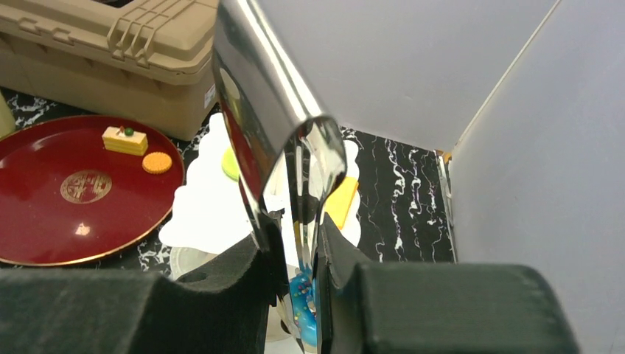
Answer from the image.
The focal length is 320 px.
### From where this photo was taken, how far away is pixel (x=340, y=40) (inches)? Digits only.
26.2

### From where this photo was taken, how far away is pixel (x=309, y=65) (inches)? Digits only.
27.9

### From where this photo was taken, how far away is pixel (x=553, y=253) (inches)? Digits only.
16.5

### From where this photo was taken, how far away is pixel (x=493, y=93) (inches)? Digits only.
27.2

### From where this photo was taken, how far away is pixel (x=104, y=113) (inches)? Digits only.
23.9

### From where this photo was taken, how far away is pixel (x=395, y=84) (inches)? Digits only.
28.0

